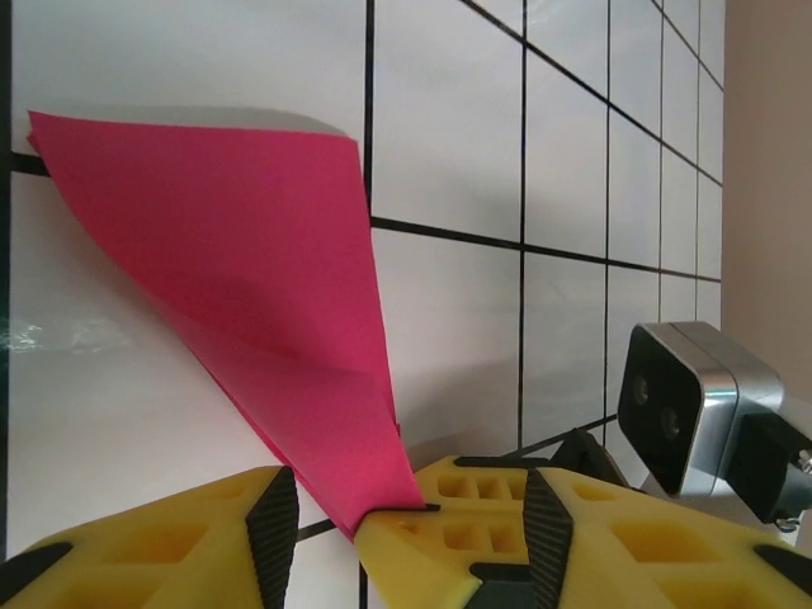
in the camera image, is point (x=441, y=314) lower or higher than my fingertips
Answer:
Higher.
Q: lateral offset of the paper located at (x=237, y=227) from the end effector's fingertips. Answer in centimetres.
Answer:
4.7 centimeters to the left.
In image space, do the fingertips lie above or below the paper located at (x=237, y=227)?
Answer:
Below.
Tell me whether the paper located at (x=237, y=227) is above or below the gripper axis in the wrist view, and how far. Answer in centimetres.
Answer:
3.1 centimeters up.
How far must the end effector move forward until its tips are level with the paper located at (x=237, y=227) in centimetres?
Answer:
6.4 centimeters.
